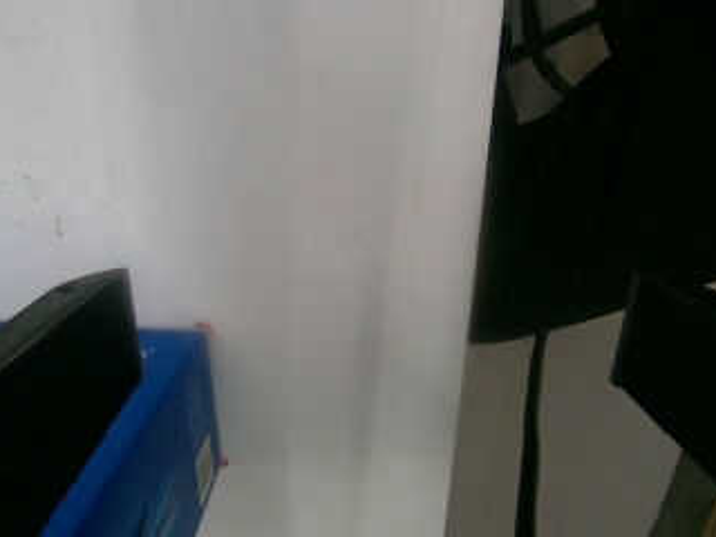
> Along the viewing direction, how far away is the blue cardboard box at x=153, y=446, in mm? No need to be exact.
200
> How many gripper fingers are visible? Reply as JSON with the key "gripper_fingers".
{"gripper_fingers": 2}
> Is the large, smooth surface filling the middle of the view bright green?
No, that surface is white or pale grey.
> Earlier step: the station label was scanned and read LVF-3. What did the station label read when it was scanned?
LVF-3
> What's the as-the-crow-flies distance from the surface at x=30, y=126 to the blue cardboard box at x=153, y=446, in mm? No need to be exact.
168
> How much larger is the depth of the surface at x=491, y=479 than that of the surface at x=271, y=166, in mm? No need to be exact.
858
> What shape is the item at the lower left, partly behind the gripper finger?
It is a rectangular box shape with straight edges.
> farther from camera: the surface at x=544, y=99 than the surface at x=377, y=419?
Yes
